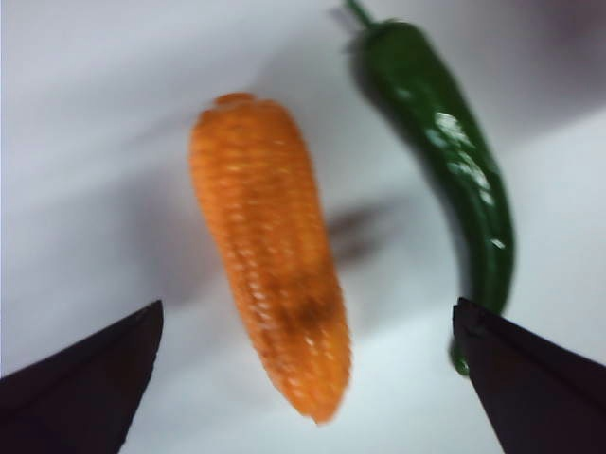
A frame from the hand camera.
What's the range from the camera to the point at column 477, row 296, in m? Close to 0.204 m.
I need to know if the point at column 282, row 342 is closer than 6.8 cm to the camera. No
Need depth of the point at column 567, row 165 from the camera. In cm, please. The point at column 567, row 165 sits about 21.6 cm away.
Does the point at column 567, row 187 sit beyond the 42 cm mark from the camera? No
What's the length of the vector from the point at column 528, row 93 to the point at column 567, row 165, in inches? Estimated: 1.6 in.
